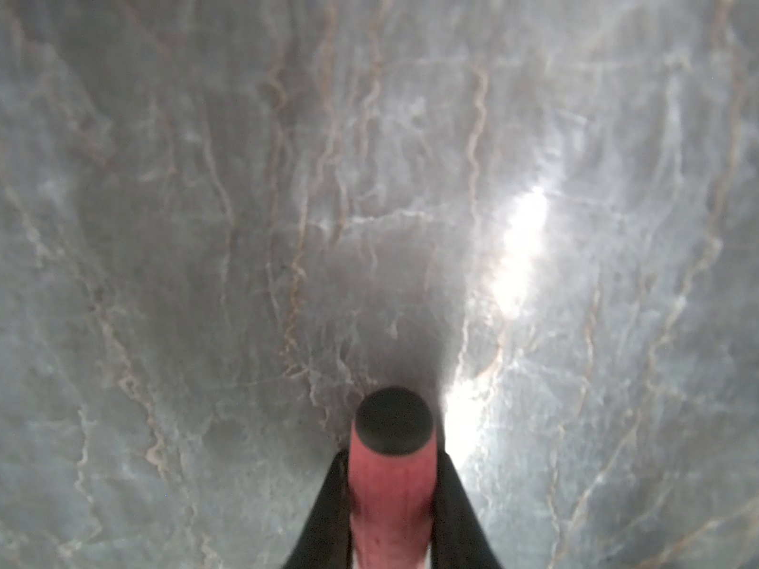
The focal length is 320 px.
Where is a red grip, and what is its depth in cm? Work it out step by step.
Location: (391, 482)
Edges: (352, 497), (431, 500)
Span in the image = √((431 - 352)² + (500 - 497)²) = 79 px
True span ≈ 1.9 cm
Distance = focal length · true span / span in the image = 320 · 1.9 / 79 = 7.7 cm
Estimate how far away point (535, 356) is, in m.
0.086
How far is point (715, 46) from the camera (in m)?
0.064
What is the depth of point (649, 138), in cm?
6.9
